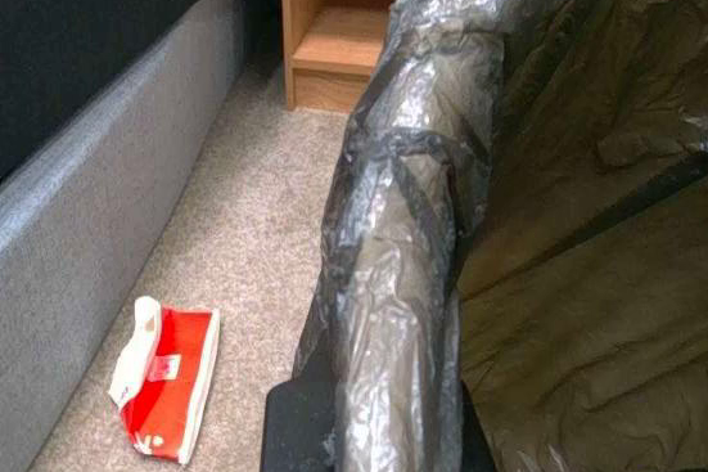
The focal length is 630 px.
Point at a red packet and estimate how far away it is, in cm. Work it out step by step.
Position in the image: (165, 365)
Edge pixels: (115, 367), (208, 389)
Size in the image = sqrt((208 - 115)**2 + (389 - 367)**2) = 96 px
Real size ~ 9.6 cm
Distance from the camera = focal length * real size / size in the image = 630 * 9.6 / 96 = 63.0 cm
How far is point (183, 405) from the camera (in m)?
0.625
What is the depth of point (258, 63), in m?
1.095
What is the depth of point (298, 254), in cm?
78.7
